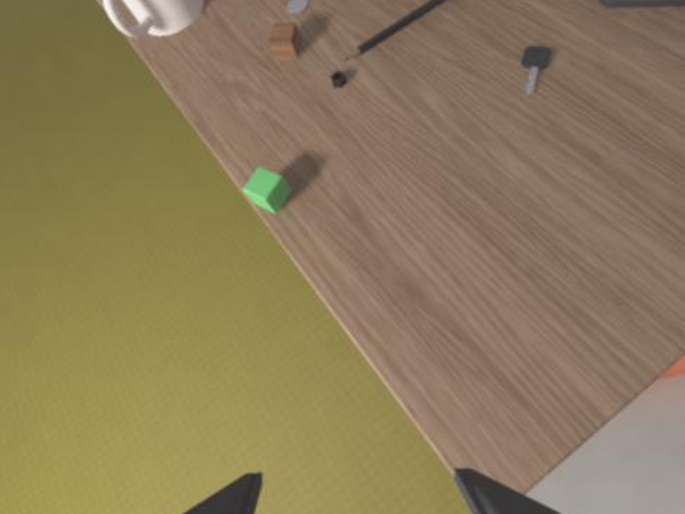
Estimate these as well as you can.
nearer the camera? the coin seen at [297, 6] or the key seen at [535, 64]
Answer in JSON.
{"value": "key"}
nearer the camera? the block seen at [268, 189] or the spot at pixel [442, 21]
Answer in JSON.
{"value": "block seen at [268, 189]"}
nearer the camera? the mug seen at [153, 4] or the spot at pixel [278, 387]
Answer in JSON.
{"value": "mug seen at [153, 4]"}
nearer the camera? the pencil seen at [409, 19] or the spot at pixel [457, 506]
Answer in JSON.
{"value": "pencil seen at [409, 19]"}
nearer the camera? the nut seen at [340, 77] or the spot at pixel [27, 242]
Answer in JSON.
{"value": "nut seen at [340, 77]"}
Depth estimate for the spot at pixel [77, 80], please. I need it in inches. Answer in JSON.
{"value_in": 67.5}
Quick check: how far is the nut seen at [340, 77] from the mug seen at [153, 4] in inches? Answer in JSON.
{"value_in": 8.4}
